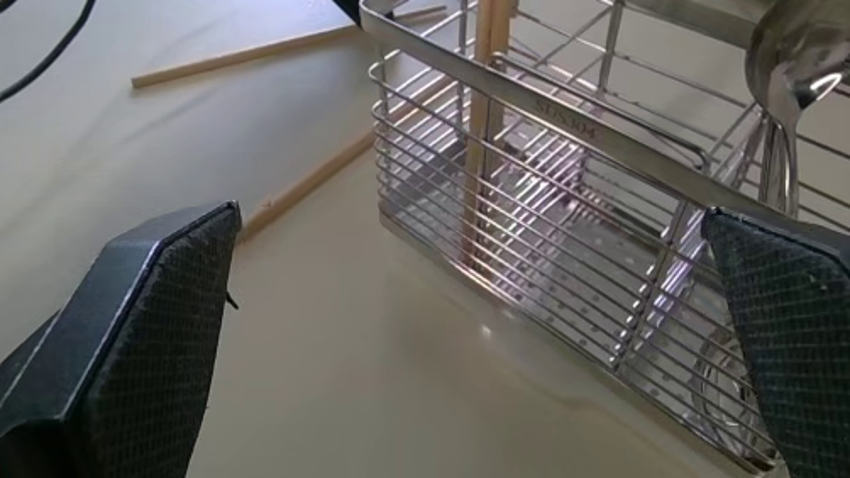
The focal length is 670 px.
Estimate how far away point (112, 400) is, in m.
0.061
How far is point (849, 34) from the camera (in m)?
0.191
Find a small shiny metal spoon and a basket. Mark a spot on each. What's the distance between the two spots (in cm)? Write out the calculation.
Small shiny metal spoon: at (822, 27), depth ≈ 19.1 cm
Basket: at (610, 141), depth ≈ 19.0 cm
Offset across the image ≈ 7.1 cm
Depth offset = 19.1 - 19.0 = 0.1 cm
Total distance = √(offset across the image² + depth offset²) = √(7.1² + 0.1²) = 7.1 cm
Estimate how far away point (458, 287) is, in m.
0.328
